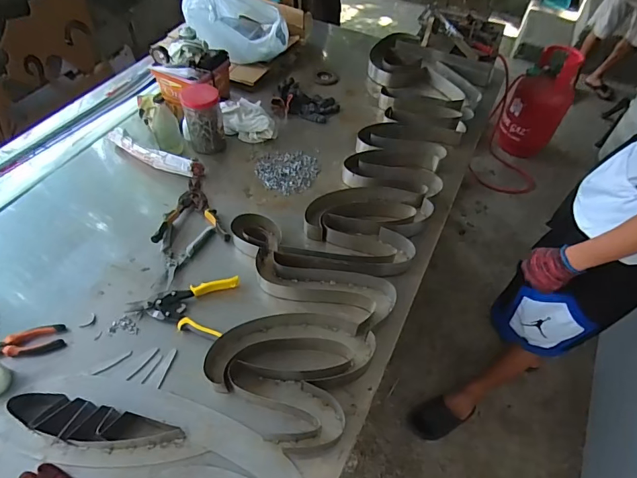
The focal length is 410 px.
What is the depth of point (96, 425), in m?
0.685
